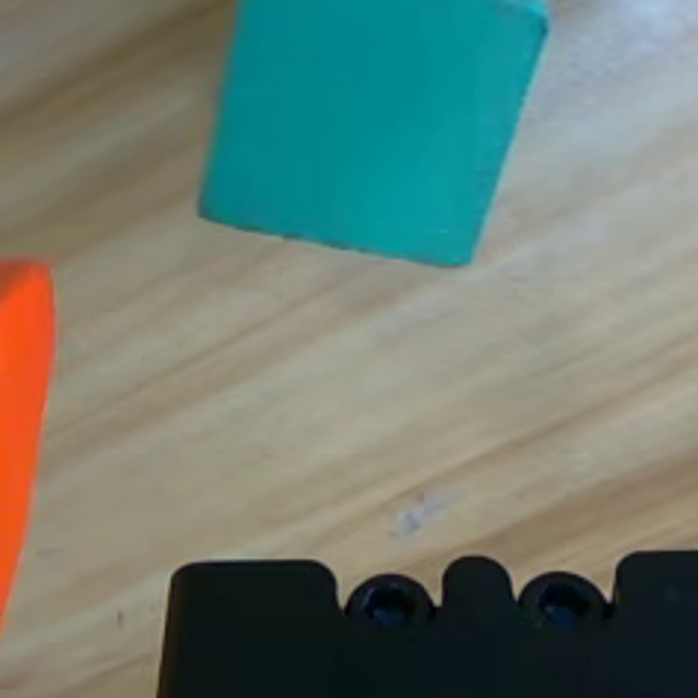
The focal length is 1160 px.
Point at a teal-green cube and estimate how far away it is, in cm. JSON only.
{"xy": [393, 25], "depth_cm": 15.0}
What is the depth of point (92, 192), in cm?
20.6
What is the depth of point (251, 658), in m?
0.074
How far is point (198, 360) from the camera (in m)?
0.224
